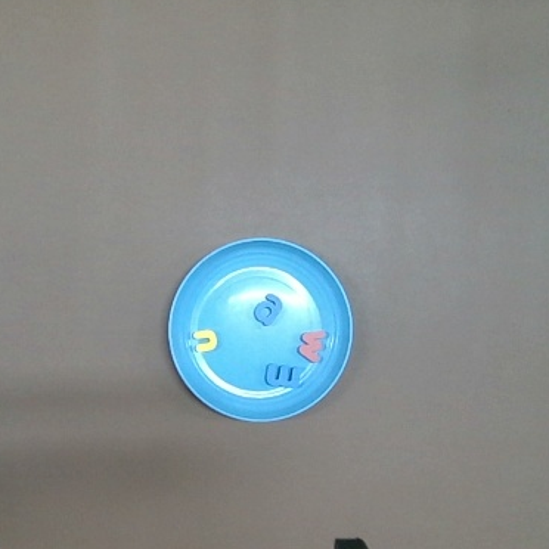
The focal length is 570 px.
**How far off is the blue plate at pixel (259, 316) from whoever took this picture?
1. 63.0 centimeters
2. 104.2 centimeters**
1. 63.0 centimeters

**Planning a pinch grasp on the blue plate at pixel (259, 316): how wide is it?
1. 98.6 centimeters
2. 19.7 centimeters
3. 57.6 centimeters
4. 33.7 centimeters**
2. 19.7 centimeters

